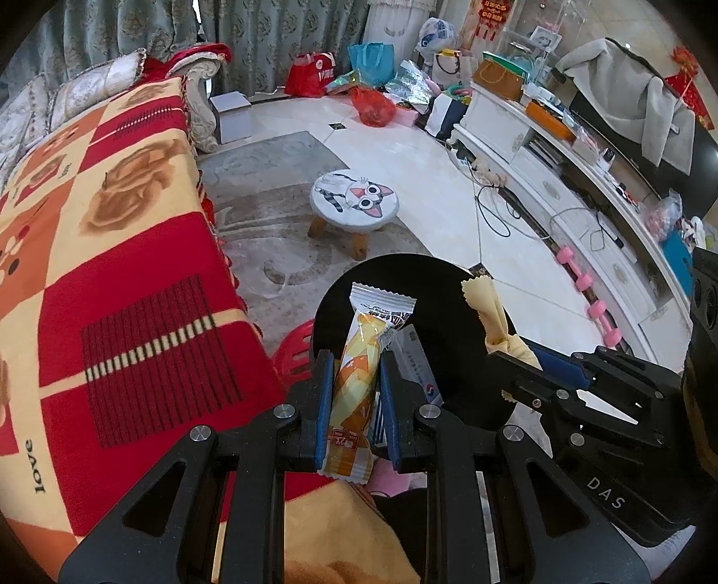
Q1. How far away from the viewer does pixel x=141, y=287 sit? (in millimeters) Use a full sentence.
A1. The camera is separated from pixel x=141, y=287 by 192 mm.

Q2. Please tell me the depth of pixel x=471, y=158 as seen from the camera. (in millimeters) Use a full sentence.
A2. Looking through the camera, pixel x=471, y=158 is about 1355 mm away.

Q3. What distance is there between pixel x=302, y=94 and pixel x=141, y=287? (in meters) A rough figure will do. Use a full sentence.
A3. Between pixel x=302, y=94 and pixel x=141, y=287, the distance is 1.98 m.

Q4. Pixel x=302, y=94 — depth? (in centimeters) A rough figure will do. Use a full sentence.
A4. Relative to the camera, pixel x=302, y=94 sits at a depth of 157 cm.

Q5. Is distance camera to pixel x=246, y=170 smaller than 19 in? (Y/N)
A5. N

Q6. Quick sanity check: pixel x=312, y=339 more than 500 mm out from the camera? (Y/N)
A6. N

